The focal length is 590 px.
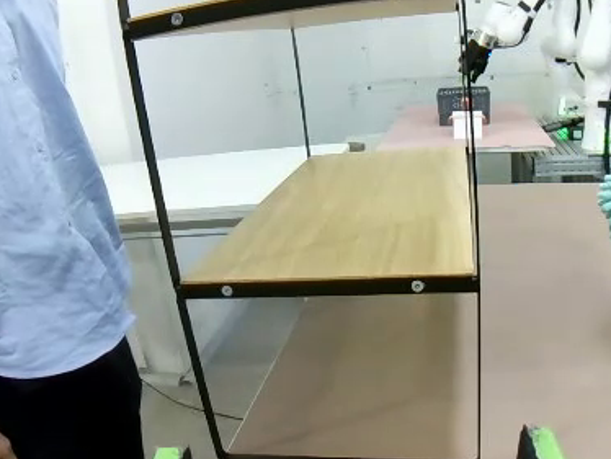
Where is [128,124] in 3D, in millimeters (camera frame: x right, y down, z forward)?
(-615, -373, 1977)

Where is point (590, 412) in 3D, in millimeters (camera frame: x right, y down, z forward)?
(236, 147, 430)

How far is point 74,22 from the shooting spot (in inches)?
73.31

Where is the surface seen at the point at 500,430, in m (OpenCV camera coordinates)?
(0.156, 0.158, 0.432)

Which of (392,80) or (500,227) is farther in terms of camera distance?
(392,80)

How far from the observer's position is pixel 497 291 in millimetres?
667

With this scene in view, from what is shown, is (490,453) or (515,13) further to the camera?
(515,13)

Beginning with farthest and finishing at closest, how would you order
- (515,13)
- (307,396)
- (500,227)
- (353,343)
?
1. (515,13)
2. (500,227)
3. (353,343)
4. (307,396)

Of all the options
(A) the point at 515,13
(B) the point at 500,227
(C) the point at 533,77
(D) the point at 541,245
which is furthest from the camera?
(C) the point at 533,77

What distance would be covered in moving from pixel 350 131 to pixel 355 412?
3.219 m

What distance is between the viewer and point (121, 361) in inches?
30.61

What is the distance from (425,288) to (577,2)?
2.522 m

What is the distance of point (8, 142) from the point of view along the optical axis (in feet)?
1.892

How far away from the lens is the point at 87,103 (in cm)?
194.2

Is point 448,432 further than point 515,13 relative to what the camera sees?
No

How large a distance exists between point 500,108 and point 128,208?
1741 mm

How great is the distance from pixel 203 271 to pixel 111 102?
5.558 feet

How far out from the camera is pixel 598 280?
0.655 meters

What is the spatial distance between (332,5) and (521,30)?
1.725 meters

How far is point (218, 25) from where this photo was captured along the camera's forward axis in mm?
346

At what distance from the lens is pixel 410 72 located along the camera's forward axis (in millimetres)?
3416

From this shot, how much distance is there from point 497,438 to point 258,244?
241 mm

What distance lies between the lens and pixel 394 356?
56.6 cm
